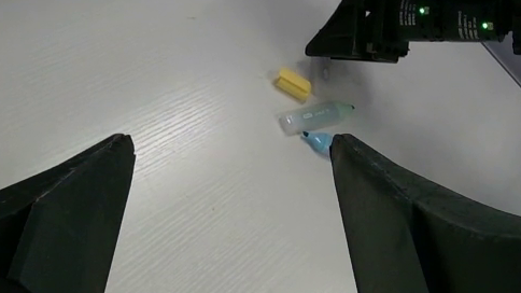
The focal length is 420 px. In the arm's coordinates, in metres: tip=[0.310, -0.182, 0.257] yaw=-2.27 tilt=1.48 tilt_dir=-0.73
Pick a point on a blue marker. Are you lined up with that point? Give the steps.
Blue marker: at (319, 143)
Going straight down, the gripper lands at: (132, 271)
Error right in the image ≈ 0.181 m
Error up in the image ≈ 0.143 m
Image right, in the arm's axes = (cos(yaw), sin(yaw)) = (cos(-2.27), sin(-2.27)) = (-0.644, -0.765)
Image up, in the arm's axes = (-sin(yaw), cos(yaw)) = (0.765, -0.644)
Move = error right × image right + error up × image up = 0.181 × (-0.644, -0.765) + 0.143 × (0.765, -0.644) = (-0.007, -0.231) m
Target = tip + move = (0.310, -0.182) + (-0.007, -0.231) = (0.303, -0.413) m
Distance to move = √((-0.007)² + (-0.231)²) = 0.231 m
Lined up (within 0.02 m)? 0.231 ≥ 0.02, so no
